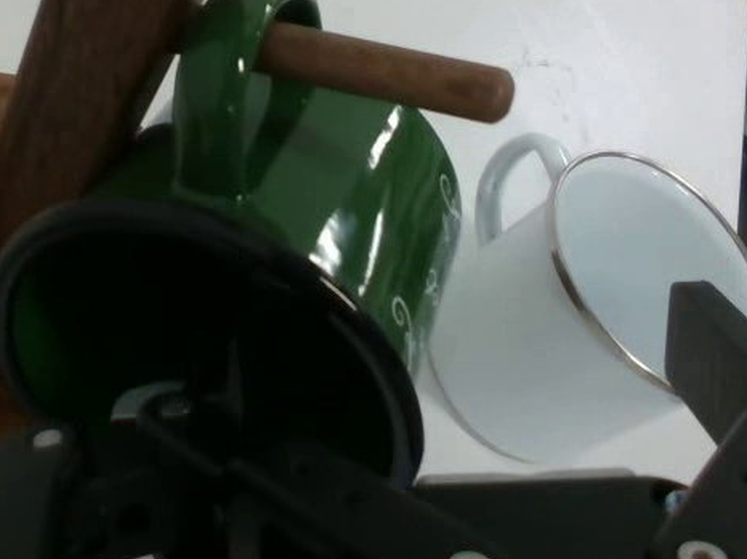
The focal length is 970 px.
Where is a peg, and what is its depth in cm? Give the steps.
Location: (393, 77)
Opposite edges: (264, 47), (511, 99)
Size in the image = sqrt((511 - 264)**2 + (99 - 47)**2) = 252 px
Real size ~ 4.3 cm
Distance = focal length * real size / size in the image = 970 * 4.3 / 252 = 16.6 cm
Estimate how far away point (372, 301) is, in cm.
16.9
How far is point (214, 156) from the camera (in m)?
0.163
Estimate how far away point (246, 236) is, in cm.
16.1
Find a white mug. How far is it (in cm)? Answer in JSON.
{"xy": [609, 290], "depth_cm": 34.5}
